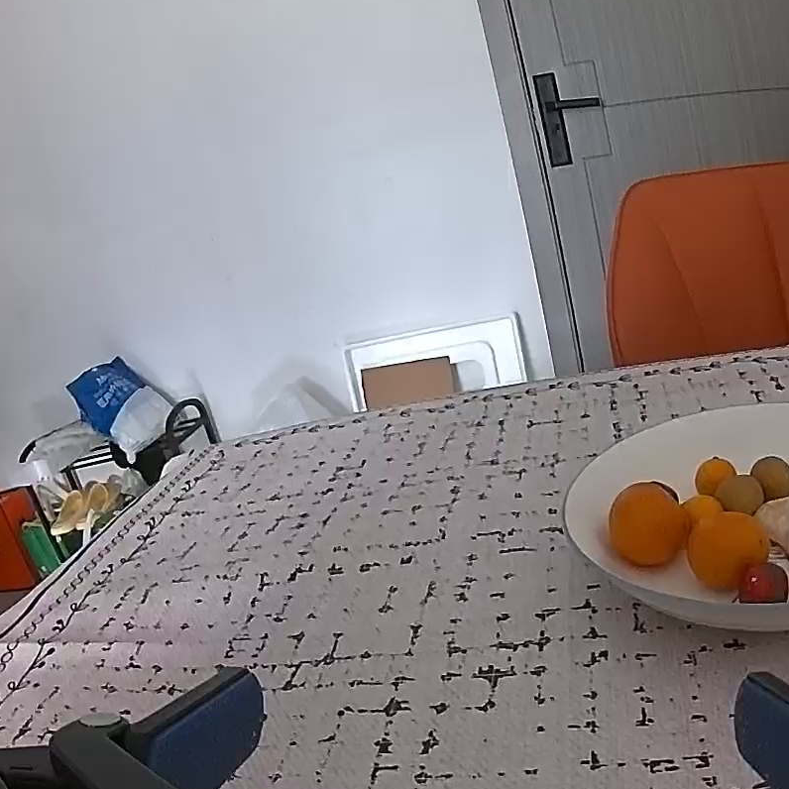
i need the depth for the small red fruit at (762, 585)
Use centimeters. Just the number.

30.0

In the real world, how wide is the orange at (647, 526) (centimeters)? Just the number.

4.1

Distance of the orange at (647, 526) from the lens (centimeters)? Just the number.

35.0

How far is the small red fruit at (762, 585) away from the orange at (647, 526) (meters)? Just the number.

0.069

